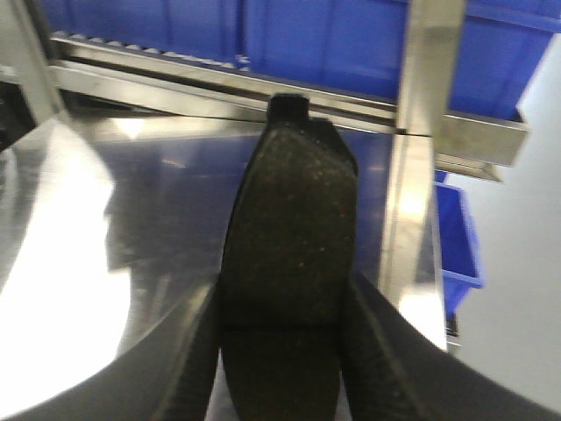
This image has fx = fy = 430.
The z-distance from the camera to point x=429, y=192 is 52.8 cm.
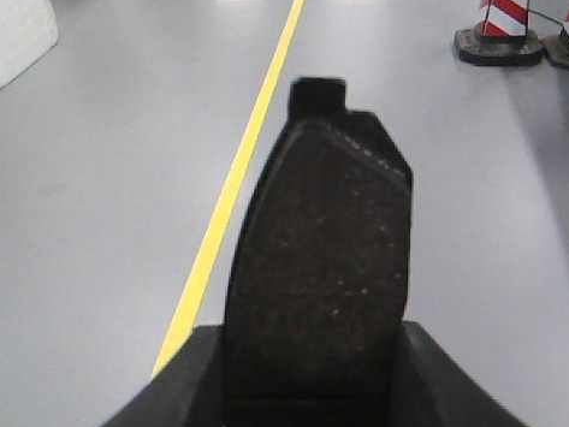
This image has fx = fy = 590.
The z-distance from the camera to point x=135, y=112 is 246.6 cm.
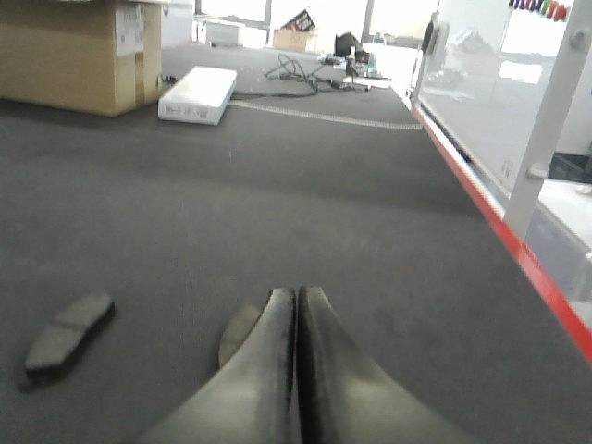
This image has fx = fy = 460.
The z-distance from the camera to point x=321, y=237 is 61.2 cm.
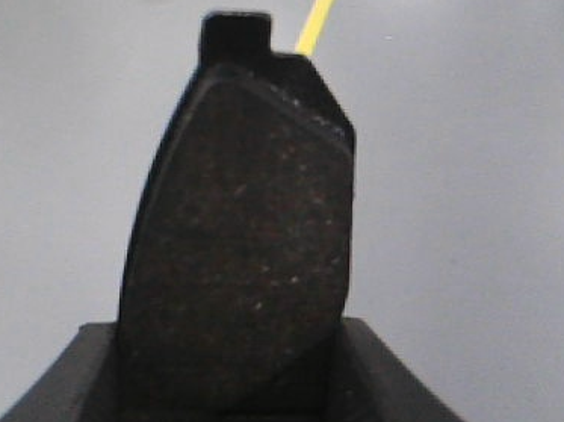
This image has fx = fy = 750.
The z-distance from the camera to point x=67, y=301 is 150.7 cm.
